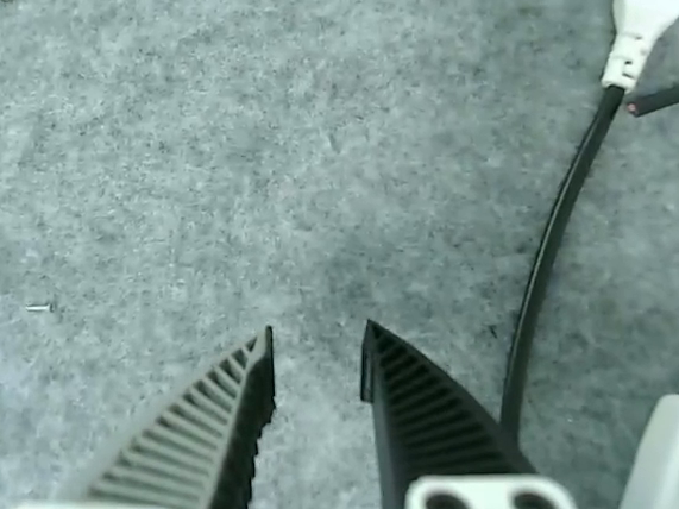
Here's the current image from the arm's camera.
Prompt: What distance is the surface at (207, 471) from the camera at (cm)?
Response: 8.2 centimetres

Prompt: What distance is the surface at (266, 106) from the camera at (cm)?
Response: 17.4 centimetres

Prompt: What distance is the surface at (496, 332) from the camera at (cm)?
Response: 16.5 centimetres

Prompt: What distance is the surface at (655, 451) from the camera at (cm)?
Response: 14.7 centimetres

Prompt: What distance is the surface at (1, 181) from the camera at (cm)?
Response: 17.7 centimetres

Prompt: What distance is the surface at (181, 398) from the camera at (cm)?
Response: 9.8 centimetres

